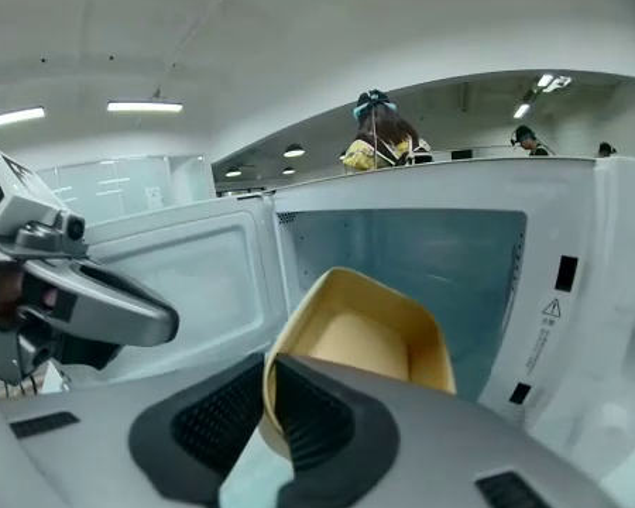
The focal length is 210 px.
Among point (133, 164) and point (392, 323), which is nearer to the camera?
point (392, 323)

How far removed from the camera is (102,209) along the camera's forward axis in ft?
8.876

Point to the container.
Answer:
(367, 337)

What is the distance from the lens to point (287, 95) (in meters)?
2.840

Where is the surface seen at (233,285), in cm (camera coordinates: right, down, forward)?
(-12.3, 4.9, 29.7)

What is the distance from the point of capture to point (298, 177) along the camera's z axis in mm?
5659

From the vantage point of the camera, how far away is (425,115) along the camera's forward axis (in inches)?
155.73

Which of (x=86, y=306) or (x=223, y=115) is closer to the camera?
(x=86, y=306)

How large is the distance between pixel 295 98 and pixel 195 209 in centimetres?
344.3

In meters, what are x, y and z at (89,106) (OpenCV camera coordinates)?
(-4.144, -2.882, 2.057)

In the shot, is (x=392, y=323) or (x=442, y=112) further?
(x=442, y=112)

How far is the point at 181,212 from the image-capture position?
22.5 cm

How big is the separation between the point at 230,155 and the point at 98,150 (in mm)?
2769

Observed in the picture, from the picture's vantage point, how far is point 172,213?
21.8 centimetres

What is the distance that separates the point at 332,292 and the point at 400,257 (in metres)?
0.334

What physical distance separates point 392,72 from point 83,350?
3.170m

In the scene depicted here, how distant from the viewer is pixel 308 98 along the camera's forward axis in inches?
106.46

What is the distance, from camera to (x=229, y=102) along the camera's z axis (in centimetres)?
344.6
